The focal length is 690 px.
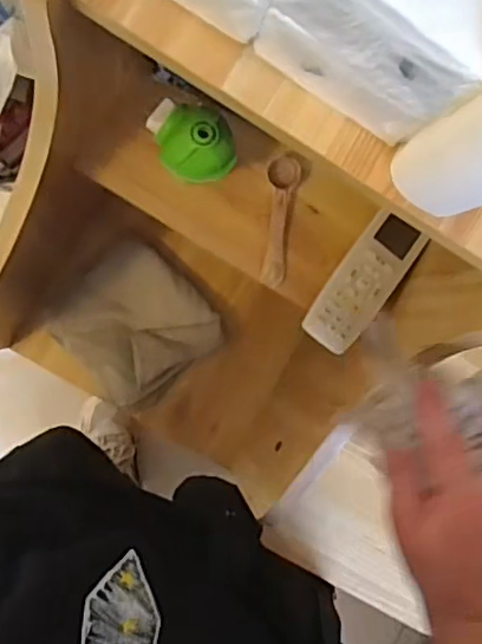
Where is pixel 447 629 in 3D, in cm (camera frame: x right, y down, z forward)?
(13.0, 19.3, 43.0)

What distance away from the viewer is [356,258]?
0.59m

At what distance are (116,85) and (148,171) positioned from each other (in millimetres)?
74

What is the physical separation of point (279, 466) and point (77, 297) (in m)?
0.31

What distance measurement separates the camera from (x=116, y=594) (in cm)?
36.2

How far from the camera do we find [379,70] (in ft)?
0.94

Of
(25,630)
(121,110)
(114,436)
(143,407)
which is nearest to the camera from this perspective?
(25,630)

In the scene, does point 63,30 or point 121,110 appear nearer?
point 63,30

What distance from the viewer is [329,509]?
2.299 feet

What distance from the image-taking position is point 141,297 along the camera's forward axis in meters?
0.80

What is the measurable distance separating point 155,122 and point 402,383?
10.89 inches

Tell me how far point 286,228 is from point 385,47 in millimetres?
335

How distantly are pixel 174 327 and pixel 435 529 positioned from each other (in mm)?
440

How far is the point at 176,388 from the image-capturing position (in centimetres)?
85.0

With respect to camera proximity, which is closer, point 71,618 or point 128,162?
point 71,618

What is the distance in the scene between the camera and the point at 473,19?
0.25 metres

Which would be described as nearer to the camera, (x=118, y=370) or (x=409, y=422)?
(x=409, y=422)

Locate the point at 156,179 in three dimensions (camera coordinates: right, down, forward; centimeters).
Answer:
(-7.1, -12.1, 58.5)

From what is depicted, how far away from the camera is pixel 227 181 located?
0.59 meters

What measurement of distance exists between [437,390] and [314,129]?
7.15 inches

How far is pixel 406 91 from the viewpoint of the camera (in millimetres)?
295

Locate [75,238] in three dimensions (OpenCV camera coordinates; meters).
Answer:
(-0.186, -0.094, 0.782)

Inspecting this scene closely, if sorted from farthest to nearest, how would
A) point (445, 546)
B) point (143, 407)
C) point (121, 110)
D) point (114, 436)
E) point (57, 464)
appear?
point (114, 436) > point (143, 407) > point (57, 464) > point (121, 110) > point (445, 546)
